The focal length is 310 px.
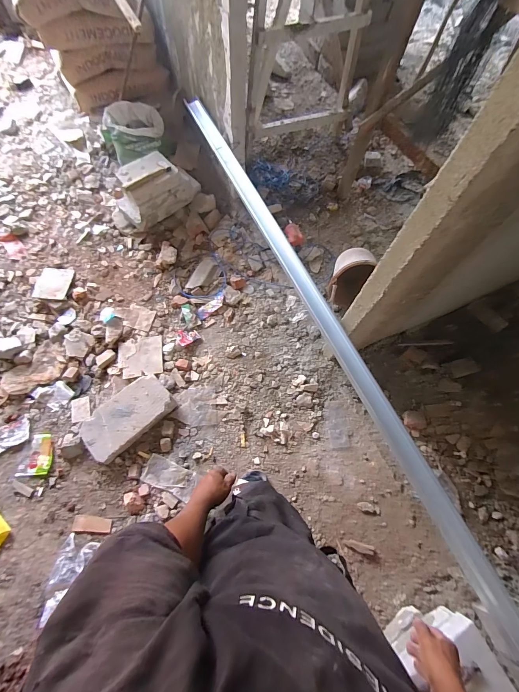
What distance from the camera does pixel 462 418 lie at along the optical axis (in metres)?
1.41

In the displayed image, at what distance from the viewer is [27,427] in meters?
1.37

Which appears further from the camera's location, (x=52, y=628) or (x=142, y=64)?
(x=142, y=64)

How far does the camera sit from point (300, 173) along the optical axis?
1918 mm

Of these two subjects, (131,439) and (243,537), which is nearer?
(243,537)

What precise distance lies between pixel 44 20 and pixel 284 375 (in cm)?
205.6

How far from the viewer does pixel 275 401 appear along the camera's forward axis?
1.43 m

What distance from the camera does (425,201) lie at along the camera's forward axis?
67.0cm

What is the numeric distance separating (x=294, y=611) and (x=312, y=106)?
2.65 meters

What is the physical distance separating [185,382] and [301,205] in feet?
3.99

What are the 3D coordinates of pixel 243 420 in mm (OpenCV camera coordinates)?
(-71, 331, 1395)

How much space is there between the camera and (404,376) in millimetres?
1457

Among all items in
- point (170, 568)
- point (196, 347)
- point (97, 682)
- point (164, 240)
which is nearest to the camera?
point (97, 682)

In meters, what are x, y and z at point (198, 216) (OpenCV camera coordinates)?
(-0.344, -0.735, 1.760)

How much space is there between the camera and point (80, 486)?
1293 millimetres

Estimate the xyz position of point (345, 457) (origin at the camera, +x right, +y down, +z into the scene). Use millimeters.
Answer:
(362, 470, 1326)

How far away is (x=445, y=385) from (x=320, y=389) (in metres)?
0.57

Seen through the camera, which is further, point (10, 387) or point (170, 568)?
point (10, 387)

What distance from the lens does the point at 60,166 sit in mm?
1788

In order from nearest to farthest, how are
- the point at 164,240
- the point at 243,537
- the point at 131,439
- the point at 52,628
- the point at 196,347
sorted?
the point at 52,628 < the point at 243,537 < the point at 131,439 < the point at 196,347 < the point at 164,240

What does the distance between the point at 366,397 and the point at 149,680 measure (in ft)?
3.32

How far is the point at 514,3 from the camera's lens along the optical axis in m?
0.79

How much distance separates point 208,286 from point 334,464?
1047mm
